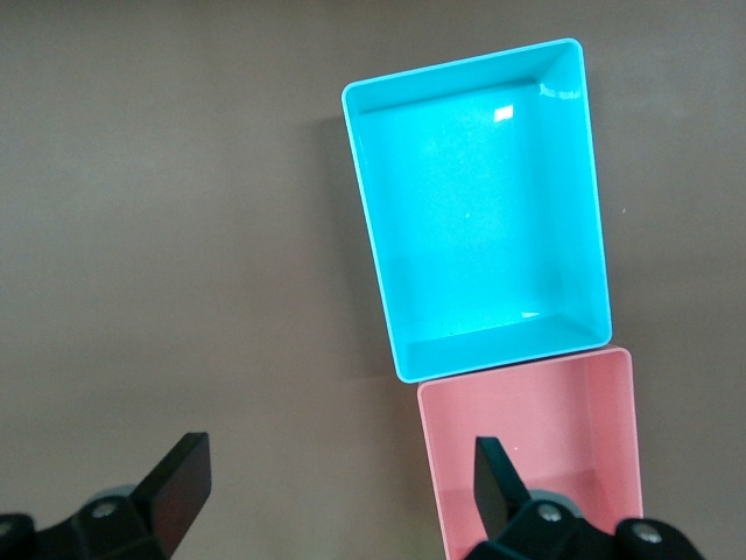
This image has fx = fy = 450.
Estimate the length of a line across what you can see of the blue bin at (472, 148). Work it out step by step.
Physical span ~ 32.2 cm
Edges: (458, 61), (518, 361)
Span in the image = sqrt((518 - 458)**2 + (361 - 61)**2) = 306 px
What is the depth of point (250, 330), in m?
0.593
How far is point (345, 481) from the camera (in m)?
0.632
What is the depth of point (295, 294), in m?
0.584
